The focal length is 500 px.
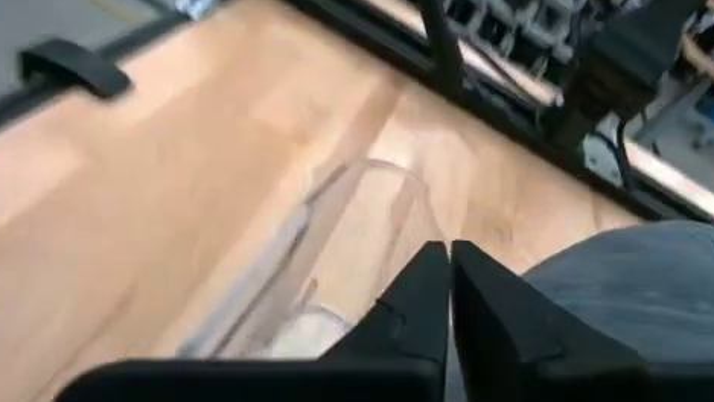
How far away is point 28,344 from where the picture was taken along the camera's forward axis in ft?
0.72

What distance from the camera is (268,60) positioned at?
42.7 centimetres

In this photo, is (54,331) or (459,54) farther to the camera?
(459,54)

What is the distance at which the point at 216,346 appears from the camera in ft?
0.83

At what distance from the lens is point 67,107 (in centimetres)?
31.1

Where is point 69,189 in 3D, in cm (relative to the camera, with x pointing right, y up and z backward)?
(-15.4, 0.7, -27.5)

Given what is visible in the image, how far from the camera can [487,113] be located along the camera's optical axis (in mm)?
512

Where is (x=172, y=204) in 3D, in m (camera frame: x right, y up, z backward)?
(-0.106, -0.002, -0.295)

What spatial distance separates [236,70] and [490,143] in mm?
257

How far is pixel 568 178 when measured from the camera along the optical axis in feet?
1.70

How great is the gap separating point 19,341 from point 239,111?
204 mm

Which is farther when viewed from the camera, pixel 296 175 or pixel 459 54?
pixel 459 54

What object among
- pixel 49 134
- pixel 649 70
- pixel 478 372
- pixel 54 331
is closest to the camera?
pixel 478 372

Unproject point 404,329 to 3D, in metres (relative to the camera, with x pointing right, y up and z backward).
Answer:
(0.006, -0.017, -0.066)

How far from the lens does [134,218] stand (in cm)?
27.9

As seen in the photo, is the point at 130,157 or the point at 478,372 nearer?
the point at 478,372

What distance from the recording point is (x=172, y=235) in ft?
0.93

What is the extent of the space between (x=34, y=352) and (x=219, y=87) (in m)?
0.22

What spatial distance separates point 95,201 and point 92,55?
119 mm

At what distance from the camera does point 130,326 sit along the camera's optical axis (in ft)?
0.79

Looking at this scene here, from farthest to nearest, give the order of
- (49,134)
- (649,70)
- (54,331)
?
1. (649,70)
2. (49,134)
3. (54,331)

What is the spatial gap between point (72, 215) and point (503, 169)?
1.177 ft

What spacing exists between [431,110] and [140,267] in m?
0.32
